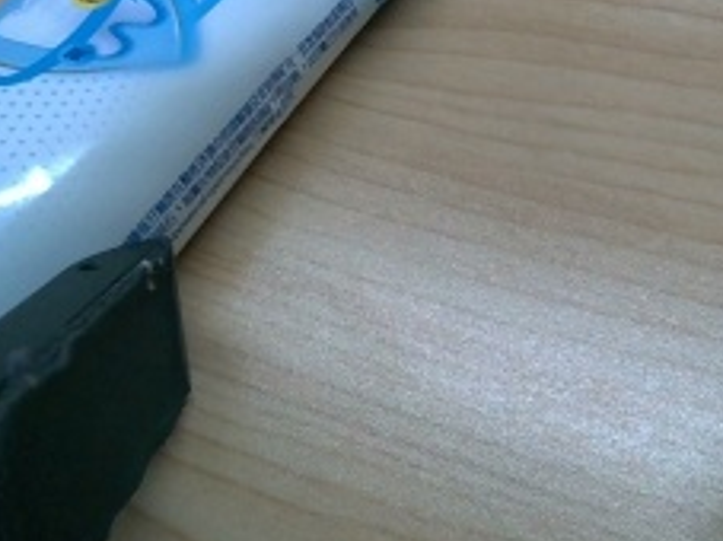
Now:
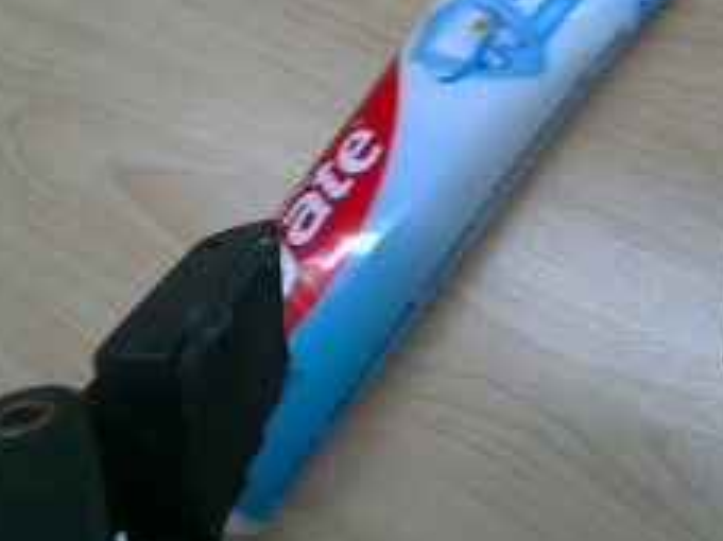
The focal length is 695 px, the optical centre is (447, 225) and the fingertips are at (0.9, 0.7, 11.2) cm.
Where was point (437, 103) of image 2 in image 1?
out of view
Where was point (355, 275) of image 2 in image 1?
out of view
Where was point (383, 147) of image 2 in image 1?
out of view
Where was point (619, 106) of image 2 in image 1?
[358, 123]
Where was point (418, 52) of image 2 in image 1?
out of view
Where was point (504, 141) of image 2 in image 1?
[115, 181]
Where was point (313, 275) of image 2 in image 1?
out of view
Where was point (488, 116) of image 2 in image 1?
[73, 137]
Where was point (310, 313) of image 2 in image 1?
out of view
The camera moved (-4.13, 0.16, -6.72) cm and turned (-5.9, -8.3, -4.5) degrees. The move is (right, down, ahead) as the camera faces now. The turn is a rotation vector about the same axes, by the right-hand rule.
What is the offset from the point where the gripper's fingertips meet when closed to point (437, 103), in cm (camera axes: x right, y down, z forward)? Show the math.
Match in image 1: out of view, so can't triangulate
Estimated depth ≈ 15.7 cm
Right of the camera = (x − centre x) × depth ÷ focal length = (437 − 447) × 15.7 ÷ 695 = -0.2 cm
Down from the camera = (y − centre y) × depth ÷ focal length = (103 − 225) × 15.7 ÷ 695 = -2.8 cm
Offset = (right, down, depth) − fingertips = (-0.2, -2.8, 15.7) − (0.9, 0.7, 11.2) = (-1.1, -3.5, 4.5) cm
Is that point where the fingertips would close? no
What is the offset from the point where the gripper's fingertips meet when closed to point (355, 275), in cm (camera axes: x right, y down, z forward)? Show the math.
Match in image 1: out of view, so can't triangulate
Estimated depth ≈ 14.1 cm
Right of the camera = (x − centre x) × depth ÷ focal length = (355 − 447) × 14.1 ÷ 695 = -1.9 cm
Down from the camera = (y − centre y) × depth ÷ focal length = (275 − 225) × 14.1 ÷ 695 = 1.0 cm
Offset = (right, down, depth) − fingertips = (-1.9, 1.0, 14.1) − (0.9, 0.7, 11.2) = (-2.8, 0.3, 2.9) cm
Is that point where the fingertips would close? no
